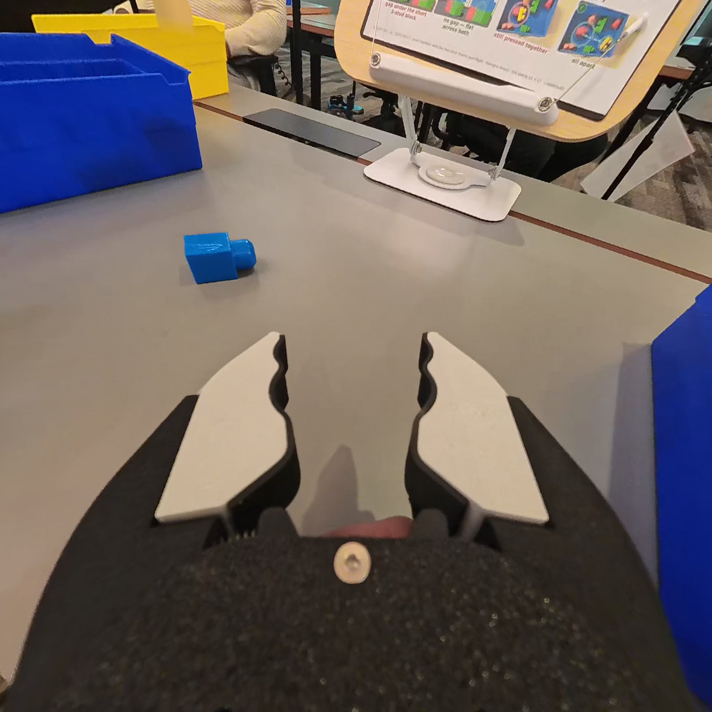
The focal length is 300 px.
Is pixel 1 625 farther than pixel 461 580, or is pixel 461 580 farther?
pixel 1 625

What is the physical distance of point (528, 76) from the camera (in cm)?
30.4

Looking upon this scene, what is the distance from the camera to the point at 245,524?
0.216 feet

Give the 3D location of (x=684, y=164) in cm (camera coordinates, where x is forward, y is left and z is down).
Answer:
(312.3, -342.9, -200.2)

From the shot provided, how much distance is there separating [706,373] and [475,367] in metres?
0.221

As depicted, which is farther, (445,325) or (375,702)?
(445,325)

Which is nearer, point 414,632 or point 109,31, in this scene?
point 414,632

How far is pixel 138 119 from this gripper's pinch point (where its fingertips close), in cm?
40.3

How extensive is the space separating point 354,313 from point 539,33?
33.1 cm

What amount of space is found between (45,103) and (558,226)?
601 mm

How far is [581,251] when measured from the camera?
389 mm

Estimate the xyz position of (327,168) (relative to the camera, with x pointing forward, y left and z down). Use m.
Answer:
(0.467, 0.044, -0.293)

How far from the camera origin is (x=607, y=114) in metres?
0.292

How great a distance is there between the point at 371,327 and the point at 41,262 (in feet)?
1.015

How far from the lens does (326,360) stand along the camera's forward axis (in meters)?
0.241

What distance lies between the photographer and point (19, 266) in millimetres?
269

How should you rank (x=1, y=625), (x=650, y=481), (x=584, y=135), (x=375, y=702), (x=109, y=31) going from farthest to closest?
(x=109, y=31)
(x=584, y=135)
(x=650, y=481)
(x=1, y=625)
(x=375, y=702)

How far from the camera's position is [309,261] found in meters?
0.317

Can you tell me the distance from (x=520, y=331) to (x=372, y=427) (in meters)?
0.179

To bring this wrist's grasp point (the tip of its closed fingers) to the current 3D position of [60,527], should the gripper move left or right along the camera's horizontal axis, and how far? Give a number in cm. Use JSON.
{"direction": "left", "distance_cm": 15.5}

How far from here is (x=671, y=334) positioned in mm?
265

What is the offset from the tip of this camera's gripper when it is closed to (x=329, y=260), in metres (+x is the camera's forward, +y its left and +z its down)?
(0.179, 0.028, -0.093)

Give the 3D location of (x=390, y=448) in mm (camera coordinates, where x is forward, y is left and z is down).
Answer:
(201, -23, 63)

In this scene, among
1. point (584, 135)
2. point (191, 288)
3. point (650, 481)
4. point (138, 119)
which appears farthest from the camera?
point (138, 119)

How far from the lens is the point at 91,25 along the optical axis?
484 millimetres

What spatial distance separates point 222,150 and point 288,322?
386mm

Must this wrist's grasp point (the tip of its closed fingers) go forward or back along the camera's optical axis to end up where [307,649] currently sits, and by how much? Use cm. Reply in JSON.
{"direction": "back", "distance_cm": 10.3}
